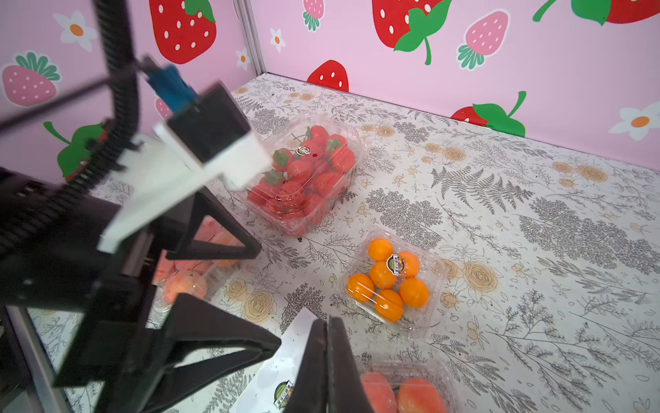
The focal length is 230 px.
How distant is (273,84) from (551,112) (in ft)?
2.268

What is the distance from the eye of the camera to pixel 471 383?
23.6cm

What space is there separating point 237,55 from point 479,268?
86.1cm

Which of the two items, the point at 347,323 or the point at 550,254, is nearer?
the point at 347,323

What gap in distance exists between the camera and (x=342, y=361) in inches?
2.78

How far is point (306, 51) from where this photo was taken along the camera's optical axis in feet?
2.248

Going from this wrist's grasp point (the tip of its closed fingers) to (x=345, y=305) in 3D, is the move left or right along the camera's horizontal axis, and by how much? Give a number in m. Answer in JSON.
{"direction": "right", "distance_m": 0.024}

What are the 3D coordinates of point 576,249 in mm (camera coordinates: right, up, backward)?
(347, -61, -319)

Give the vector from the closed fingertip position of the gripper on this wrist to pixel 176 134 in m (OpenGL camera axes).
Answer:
(-0.070, 0.080, -0.012)

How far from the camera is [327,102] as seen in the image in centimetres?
62.8

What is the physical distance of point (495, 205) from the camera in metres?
0.375

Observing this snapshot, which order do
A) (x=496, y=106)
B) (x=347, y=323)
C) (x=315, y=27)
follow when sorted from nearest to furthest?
(x=347, y=323), (x=496, y=106), (x=315, y=27)

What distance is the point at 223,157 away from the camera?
0.388 ft

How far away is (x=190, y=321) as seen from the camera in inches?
4.96

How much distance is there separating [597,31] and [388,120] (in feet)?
1.133

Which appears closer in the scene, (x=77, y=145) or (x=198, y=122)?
(x=198, y=122)

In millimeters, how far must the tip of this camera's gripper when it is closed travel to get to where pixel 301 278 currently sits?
232

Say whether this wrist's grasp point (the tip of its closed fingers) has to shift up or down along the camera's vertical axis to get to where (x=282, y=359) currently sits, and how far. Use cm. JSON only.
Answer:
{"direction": "down", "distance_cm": 11.4}

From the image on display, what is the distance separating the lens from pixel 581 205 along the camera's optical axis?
0.364 metres

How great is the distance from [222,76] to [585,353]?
3.111ft

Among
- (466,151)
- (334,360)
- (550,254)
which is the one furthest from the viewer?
(466,151)

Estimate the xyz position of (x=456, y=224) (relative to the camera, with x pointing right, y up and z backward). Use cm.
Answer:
(20.1, -3.2, -35.6)

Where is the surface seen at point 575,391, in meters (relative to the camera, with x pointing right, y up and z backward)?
(0.245, -0.173, -0.227)

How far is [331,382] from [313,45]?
757mm

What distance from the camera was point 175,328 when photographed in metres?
0.121

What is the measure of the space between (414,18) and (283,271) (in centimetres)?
54.2

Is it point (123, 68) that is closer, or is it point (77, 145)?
point (123, 68)
